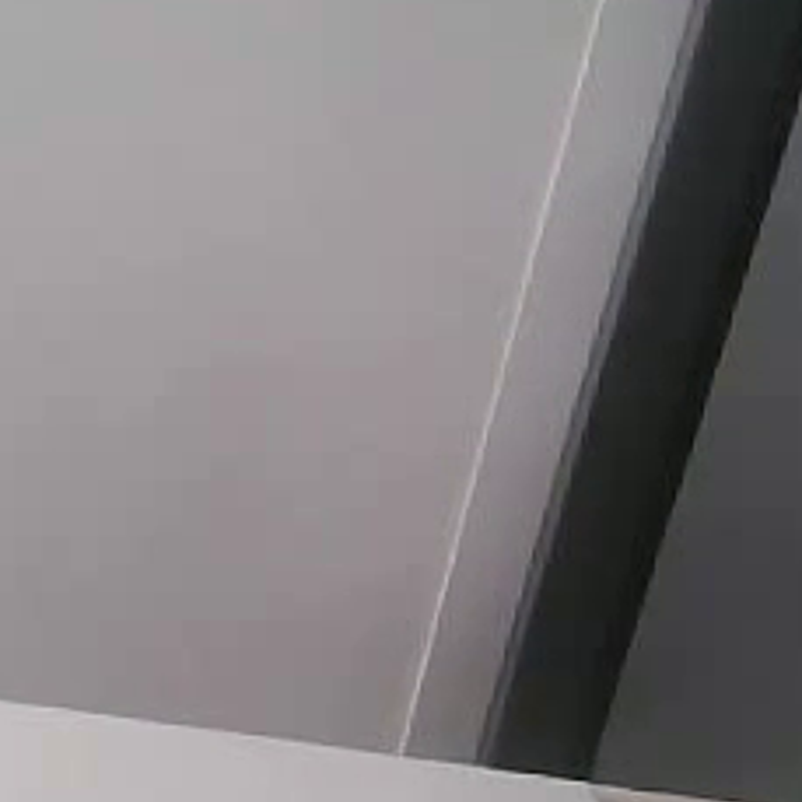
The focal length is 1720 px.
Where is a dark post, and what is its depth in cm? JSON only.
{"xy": [674, 313], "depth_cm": 108.9}
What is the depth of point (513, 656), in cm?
120.7
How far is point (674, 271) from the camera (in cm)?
107.9
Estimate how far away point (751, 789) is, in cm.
113.9
